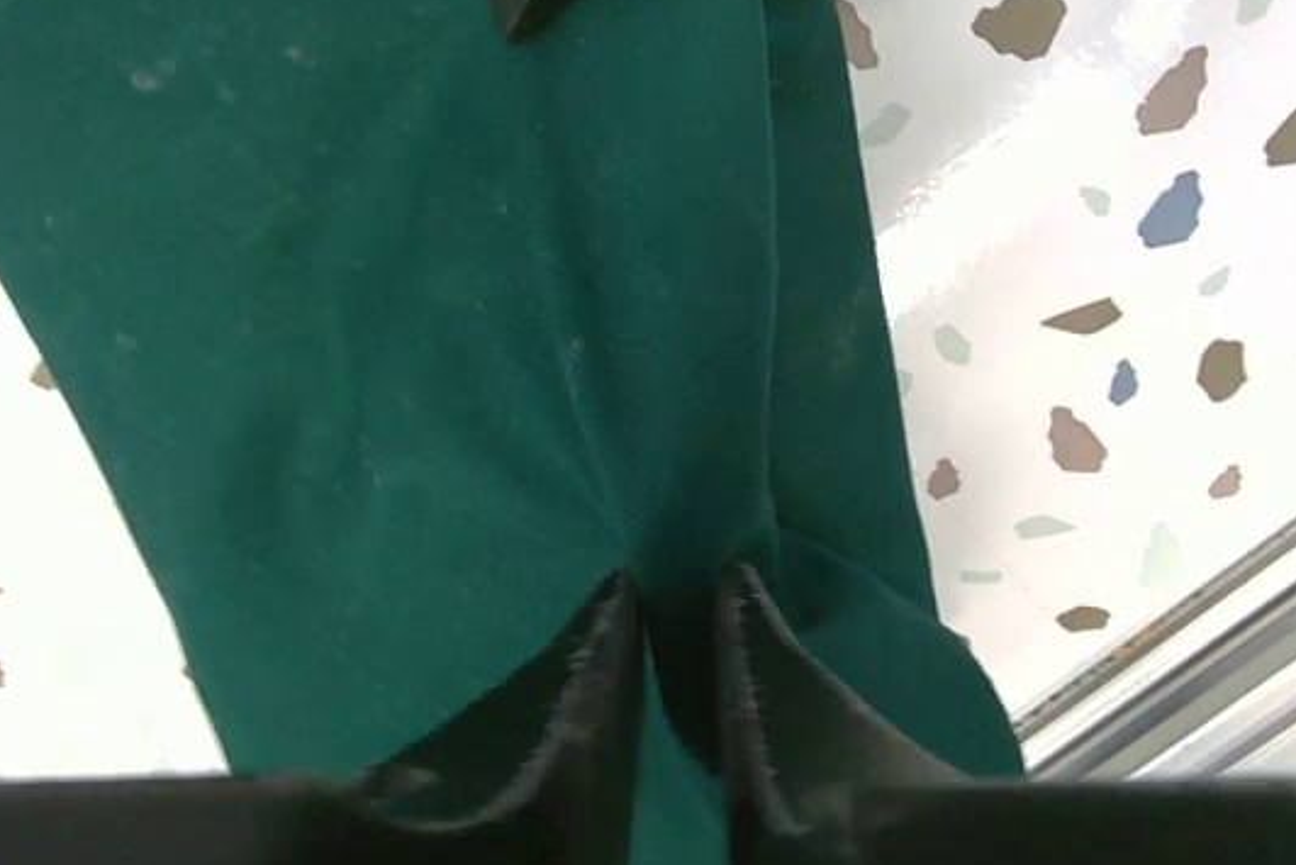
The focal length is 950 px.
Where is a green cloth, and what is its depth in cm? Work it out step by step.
Pixel: (432, 325)
Edges: (15, 300), (880, 300)
Size in the image = 880 - 15 = 865 px
True size ~ 18.2 cm
Distance from the camera = focal length * true size / size in the image = 950 * 18.2 / 865 = 20.0 cm
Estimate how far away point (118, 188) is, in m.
0.178
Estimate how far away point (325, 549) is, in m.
0.203
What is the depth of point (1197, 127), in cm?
21.4
